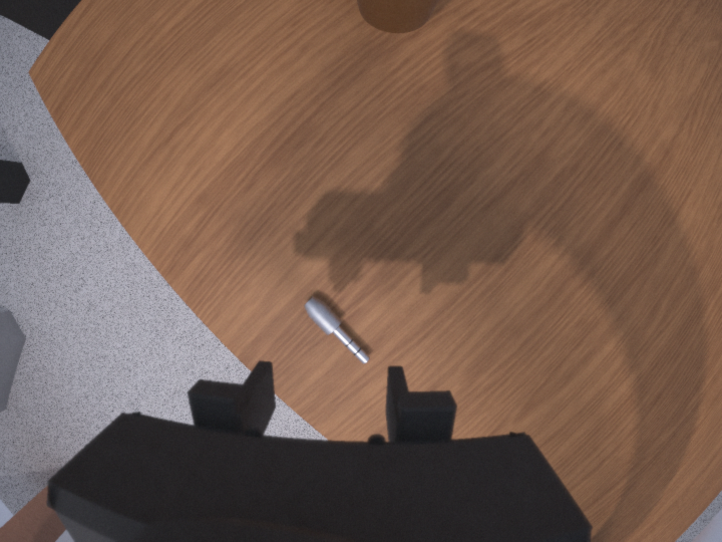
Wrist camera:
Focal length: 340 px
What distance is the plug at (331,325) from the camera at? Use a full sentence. Judging by eye, the plug at (331,325) is 20.3 cm from the camera.
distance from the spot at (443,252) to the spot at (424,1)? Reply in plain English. Straight-line distance, the spot at (443,252) to the spot at (424,1): 15.4 cm.
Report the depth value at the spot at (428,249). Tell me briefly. The scene depth at the spot at (428,249) is 20.9 cm.
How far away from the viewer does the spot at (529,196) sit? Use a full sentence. The z-distance from the camera to the spot at (529,196) is 20.4 cm.
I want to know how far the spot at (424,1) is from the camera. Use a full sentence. In this image, the depth of the spot at (424,1) is roughly 15.1 cm.
